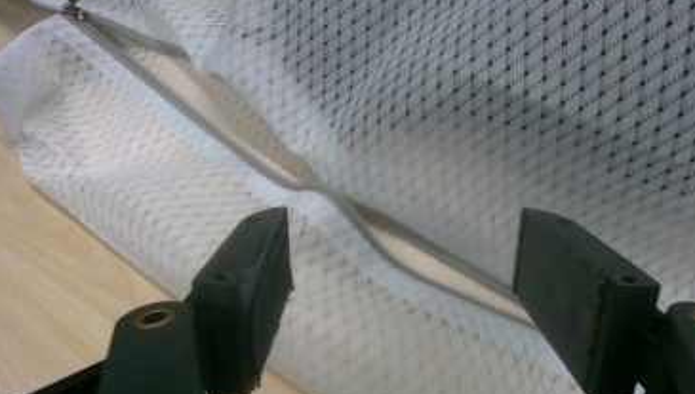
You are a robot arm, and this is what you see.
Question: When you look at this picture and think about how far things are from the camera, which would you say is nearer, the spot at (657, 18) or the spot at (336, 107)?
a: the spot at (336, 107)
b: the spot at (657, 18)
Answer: b

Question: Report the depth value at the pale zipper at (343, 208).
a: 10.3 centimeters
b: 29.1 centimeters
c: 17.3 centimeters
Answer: c

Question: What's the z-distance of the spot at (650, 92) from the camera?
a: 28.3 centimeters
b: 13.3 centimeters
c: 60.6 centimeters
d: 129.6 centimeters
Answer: b

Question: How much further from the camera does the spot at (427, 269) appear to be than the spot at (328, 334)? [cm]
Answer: 2.3 centimeters

